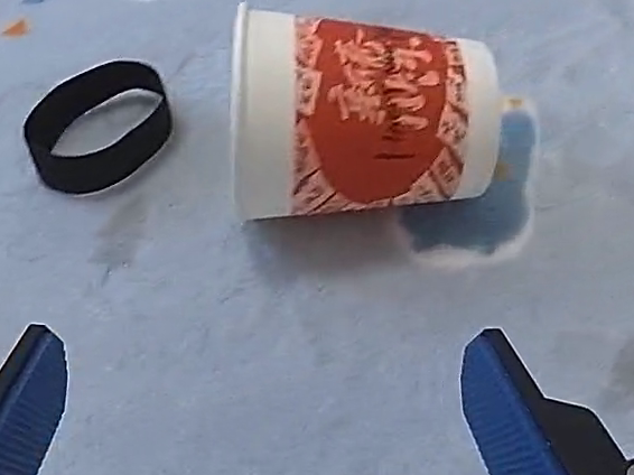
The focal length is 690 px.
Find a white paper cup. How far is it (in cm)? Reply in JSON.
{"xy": [348, 115], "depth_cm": 19.5}
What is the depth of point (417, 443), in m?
0.181
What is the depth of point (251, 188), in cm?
20.0
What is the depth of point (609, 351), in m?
0.189
